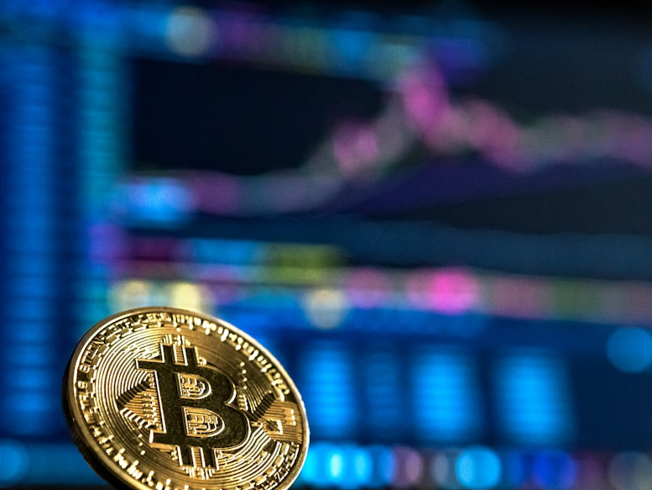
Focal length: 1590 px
Length of the bitcoin symbol (longest side)? I need it in mm. Use a full sentence.
=> The overall length of the bitcoin symbol works out to 20 mm.
please estimate depth for the bitcoin symbol
I need it in mm. Use a full sentence.
=> In camera coordinates, the bitcoin symbol has a depth of 238 mm.
Planning a pinch grasp on the bitcoin symbol: how wide is it? I need it in mm. Use a full sentence.
=> The physical width of the bitcoin symbol comes out to 14 mm.
